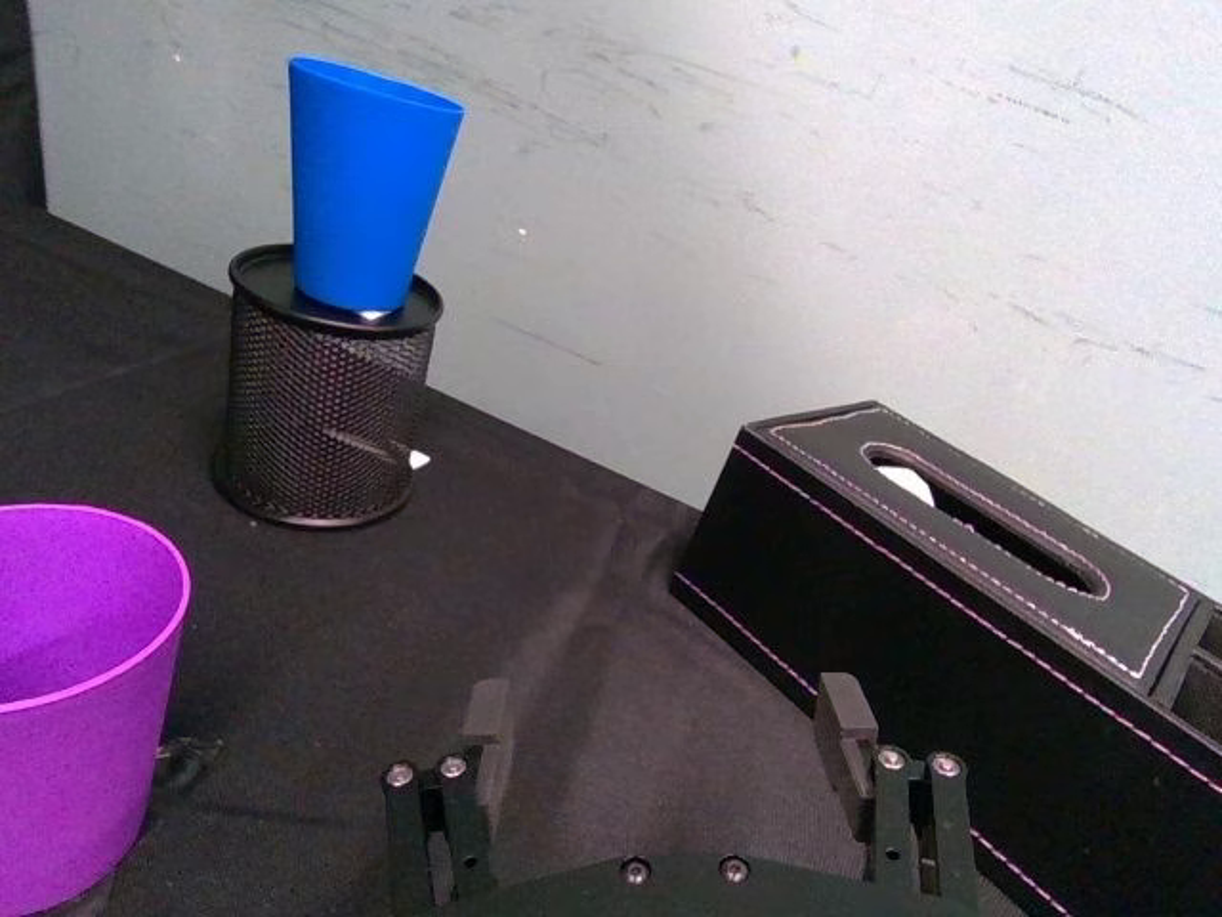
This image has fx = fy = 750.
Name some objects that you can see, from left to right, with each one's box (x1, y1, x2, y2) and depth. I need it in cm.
purple cup: [0, 504, 189, 917], 18.8 cm
black mesh pen holder: [214, 245, 443, 527], 29.6 cm
blue cup: [288, 57, 464, 311], 25.9 cm
black leather tissue box: [674, 403, 1222, 915], 24.4 cm

